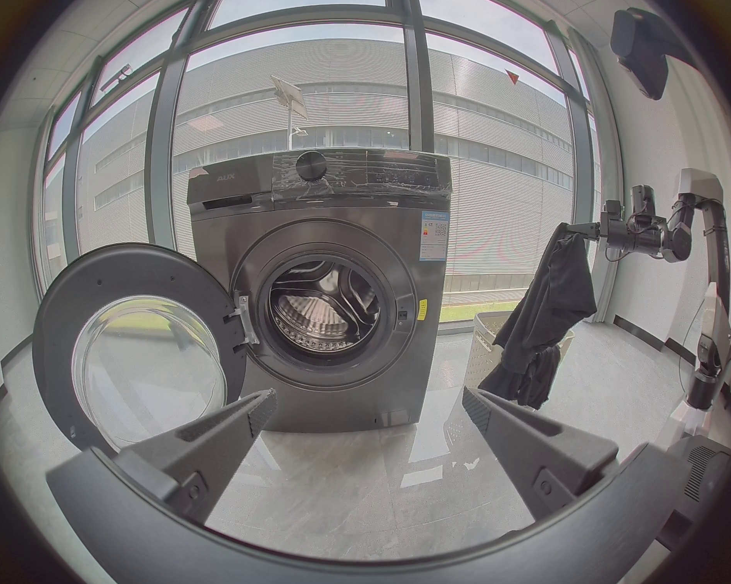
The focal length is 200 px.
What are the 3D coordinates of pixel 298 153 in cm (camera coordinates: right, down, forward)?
(-13.4, -27.7, 34.2)

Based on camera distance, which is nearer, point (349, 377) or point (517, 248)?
point (349, 377)

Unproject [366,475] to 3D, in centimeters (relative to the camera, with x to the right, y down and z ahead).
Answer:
(0.3, 55.9, 48.1)

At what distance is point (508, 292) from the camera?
1.291 meters

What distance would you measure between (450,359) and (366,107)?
1.424 m

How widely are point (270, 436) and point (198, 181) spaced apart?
0.806 m

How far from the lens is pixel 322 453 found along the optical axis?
55.0 cm

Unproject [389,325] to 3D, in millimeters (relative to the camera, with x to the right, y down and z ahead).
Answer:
(59, 84, 493)

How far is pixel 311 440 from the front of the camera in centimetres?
59.1

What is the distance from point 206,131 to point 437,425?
1.836m

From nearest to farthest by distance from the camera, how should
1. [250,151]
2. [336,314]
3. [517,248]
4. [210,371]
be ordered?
1. [210,371]
2. [336,314]
3. [250,151]
4. [517,248]

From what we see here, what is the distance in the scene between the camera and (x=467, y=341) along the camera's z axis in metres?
1.168

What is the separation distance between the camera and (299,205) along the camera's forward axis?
1.216 feet

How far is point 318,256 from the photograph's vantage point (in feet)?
1.370

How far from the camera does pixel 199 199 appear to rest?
330 millimetres

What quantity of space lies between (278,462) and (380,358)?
1.618ft

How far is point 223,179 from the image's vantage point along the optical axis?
33.0 centimetres

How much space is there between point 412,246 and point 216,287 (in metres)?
0.421

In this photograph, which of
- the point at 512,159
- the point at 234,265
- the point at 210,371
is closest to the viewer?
the point at 210,371

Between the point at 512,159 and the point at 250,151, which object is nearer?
the point at 250,151

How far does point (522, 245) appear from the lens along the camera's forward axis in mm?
1170

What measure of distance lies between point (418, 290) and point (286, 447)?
67.3 centimetres

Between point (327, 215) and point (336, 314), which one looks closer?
point (327, 215)
